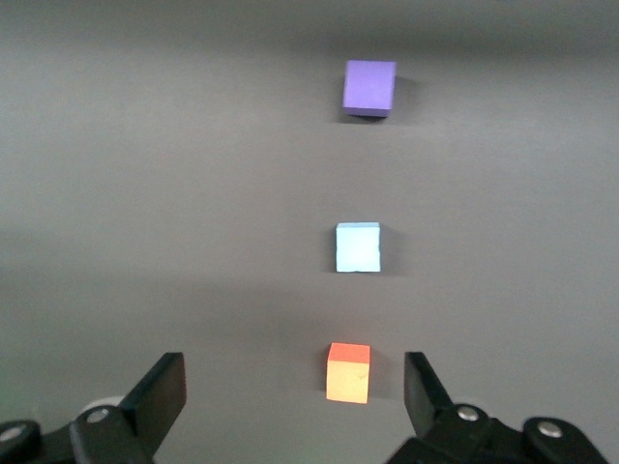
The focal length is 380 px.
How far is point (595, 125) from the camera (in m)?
0.501
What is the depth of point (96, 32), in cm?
58.9
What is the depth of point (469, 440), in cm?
9.4
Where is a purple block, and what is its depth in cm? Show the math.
Pixel: (370, 79)
Endpoints: (367, 115), (371, 61)
Size in the image = sqrt((371 - 367)**2 + (115 - 61)**2) = 54 px
True size ~ 6.9 cm
Distance = focal length * true size / size in the image = 380 * 6.9 / 54 = 48.6 cm
